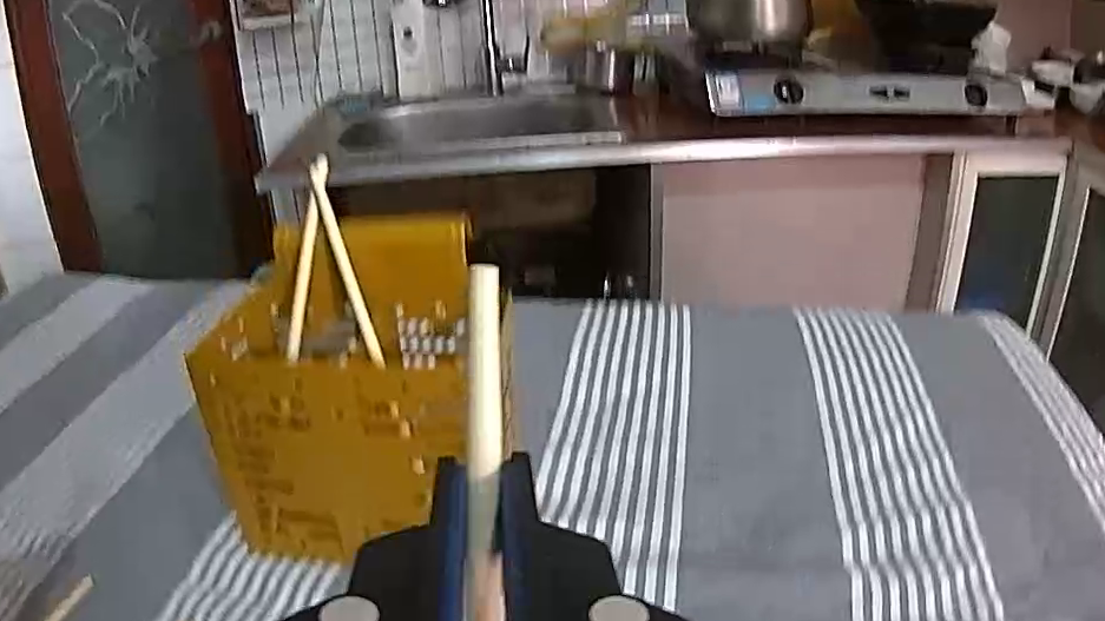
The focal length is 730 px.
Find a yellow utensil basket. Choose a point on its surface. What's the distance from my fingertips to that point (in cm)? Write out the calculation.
Where the fingertips would meet: pixel (480, 486), depth ≈ 12.9 cm
Yellow utensil basket: pixel (328, 450), depth ≈ 32.8 cm
Forward = object depth − fingertip depth = 32.8 − 12.9 = 19.9 cm
Right of the fingertips ≈ -6.9 cm
Down from the fingertips ≈ 4.0 cm
Total distance = √(forward² + right² + down²) = √(19.9² + (-6.9)² + 4.0²) = 21.4 cm
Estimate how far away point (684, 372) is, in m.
0.49
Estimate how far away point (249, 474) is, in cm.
34.6
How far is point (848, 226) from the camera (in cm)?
117.2
